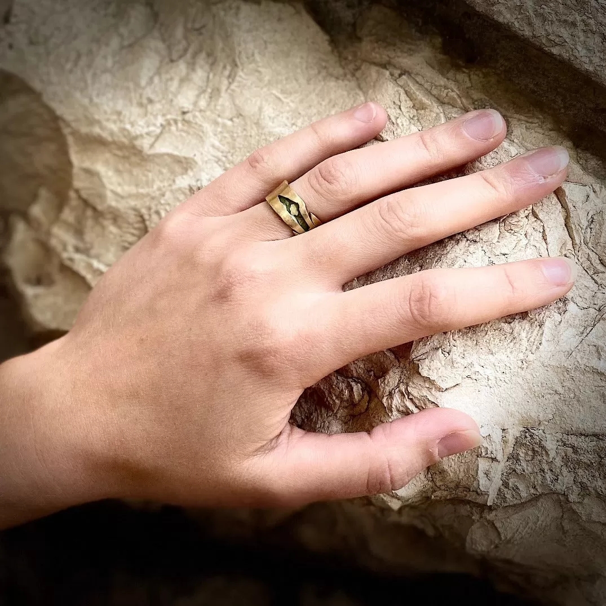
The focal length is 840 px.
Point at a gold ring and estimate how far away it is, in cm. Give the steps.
Location: (292, 209)
Edges: (274, 190), (310, 228)
Size in pixels = sqrt((310 - 274)^2 + (228 - 190)^2) = 52 px
Real size: about 1.6 cm
Depth = focal length * real size / size in pixels = 840 * 1.6 / 52 = 25.8 cm
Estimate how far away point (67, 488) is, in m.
0.264
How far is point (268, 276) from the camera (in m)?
0.242
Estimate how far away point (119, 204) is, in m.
0.308
